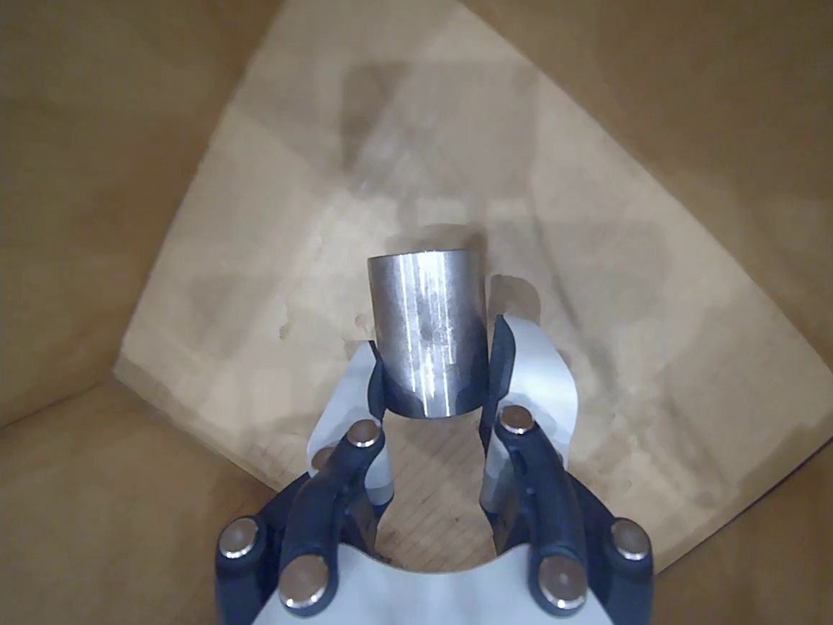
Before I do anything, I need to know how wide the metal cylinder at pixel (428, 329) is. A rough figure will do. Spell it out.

Three centimetres.

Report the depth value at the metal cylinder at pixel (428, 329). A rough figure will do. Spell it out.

Ten centimetres.

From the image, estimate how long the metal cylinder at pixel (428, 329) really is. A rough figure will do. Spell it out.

Five centimetres.

